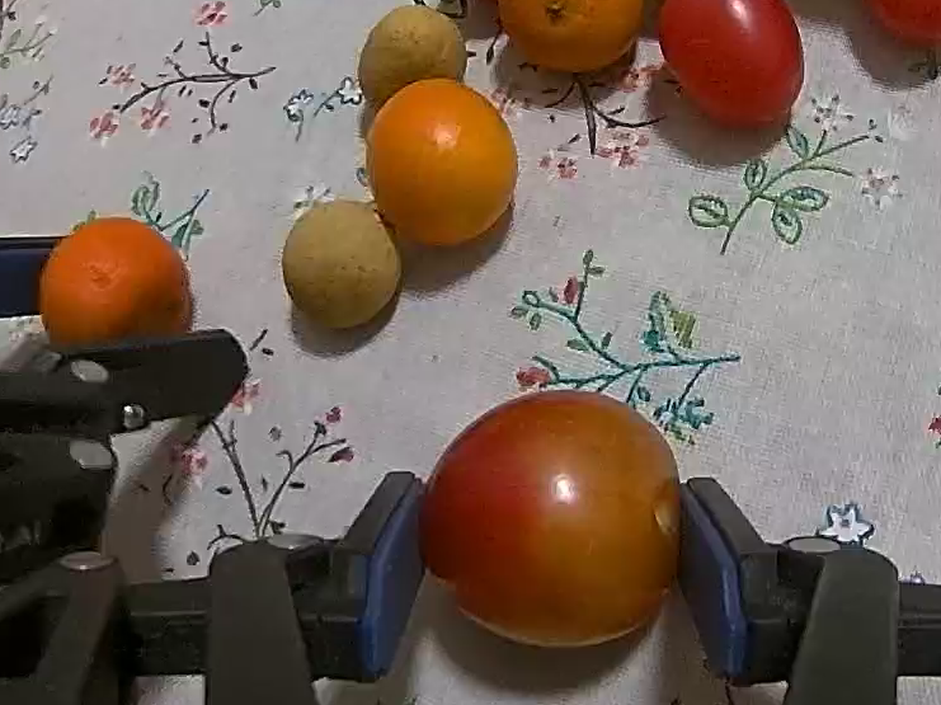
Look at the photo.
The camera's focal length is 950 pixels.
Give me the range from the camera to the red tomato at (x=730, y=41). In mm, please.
180 mm
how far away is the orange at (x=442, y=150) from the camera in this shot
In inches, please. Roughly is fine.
7 in
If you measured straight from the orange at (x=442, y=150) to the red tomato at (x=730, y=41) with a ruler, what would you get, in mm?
61 mm
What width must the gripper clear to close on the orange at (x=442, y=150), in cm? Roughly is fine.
3 cm
